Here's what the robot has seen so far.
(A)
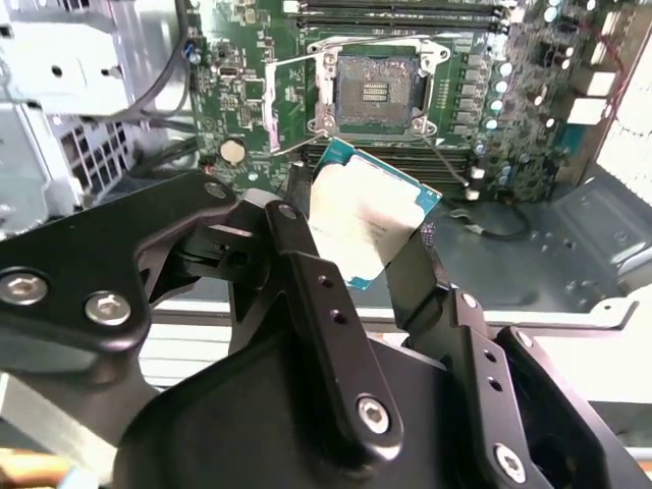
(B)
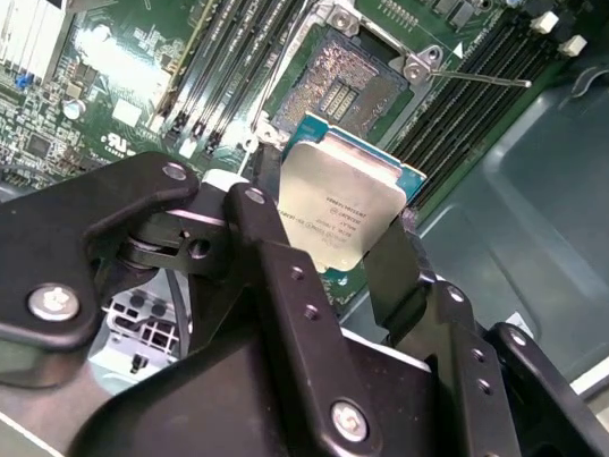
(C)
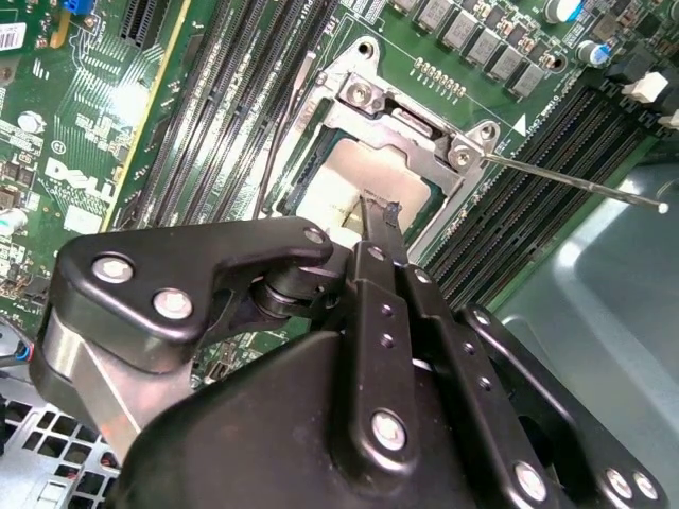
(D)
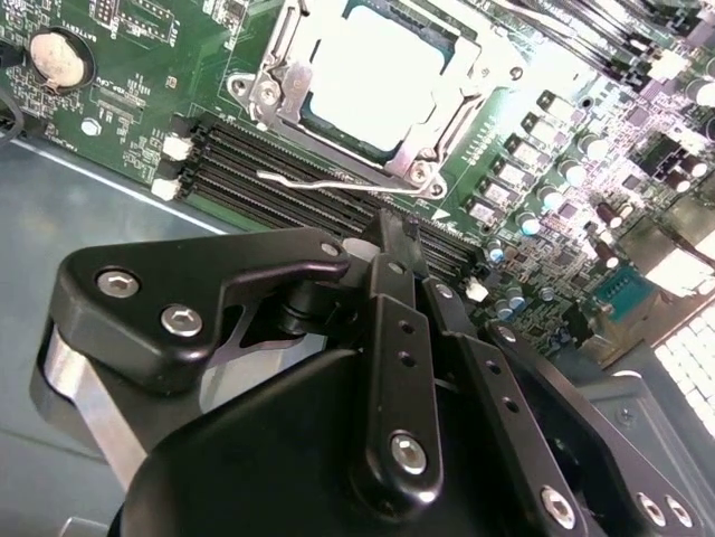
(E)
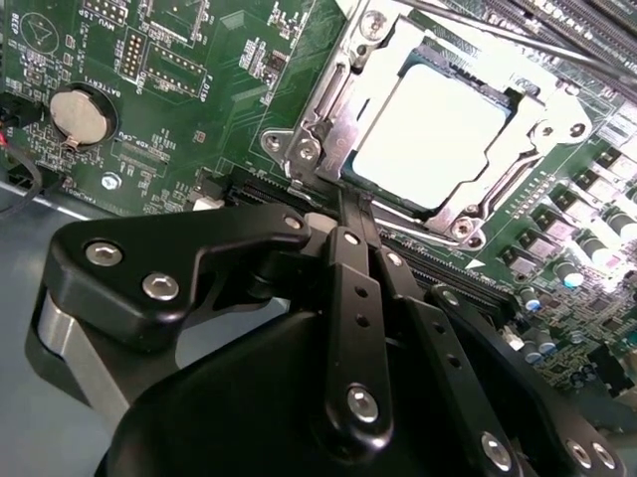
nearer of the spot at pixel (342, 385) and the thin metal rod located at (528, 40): the spot at pixel (342, 385)
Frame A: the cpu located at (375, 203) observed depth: 0.143 m
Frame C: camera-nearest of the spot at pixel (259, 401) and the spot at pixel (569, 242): the spot at pixel (259, 401)
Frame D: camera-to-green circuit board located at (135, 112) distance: 0.186 m
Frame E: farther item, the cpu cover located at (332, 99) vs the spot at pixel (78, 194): the spot at pixel (78, 194)
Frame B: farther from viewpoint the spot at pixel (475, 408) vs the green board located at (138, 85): the green board located at (138, 85)
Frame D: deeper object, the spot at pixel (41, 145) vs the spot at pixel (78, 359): the spot at pixel (41, 145)
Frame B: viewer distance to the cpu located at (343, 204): 0.145 m
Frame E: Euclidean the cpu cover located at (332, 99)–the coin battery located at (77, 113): 0.091 m
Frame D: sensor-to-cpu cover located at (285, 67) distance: 0.168 m
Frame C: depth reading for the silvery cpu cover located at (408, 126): 0.153 m
